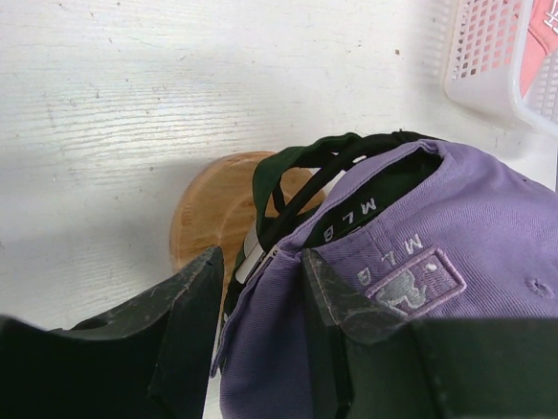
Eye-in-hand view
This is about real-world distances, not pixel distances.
| straight-line distance the spot at <85, 302> to the spot at <471, 34> | 47.0 cm |
| straight-line distance the spot at <532, 284> to the spot at <103, 36> | 29.2 cm |
| straight-line distance the spot at <33, 17> to the spot at <20, 336> | 28.1 cm |
| farther from camera (the spot at <103, 36> vs the spot at <456, 199>) | the spot at <103, 36> |
| farther from camera (the spot at <33, 17> vs the spot at <471, 34>) | the spot at <471, 34> |
| the spot at <532, 284> depth value | 12.8 cm |
| the spot at <85, 302> z-depth | 27.8 cm |
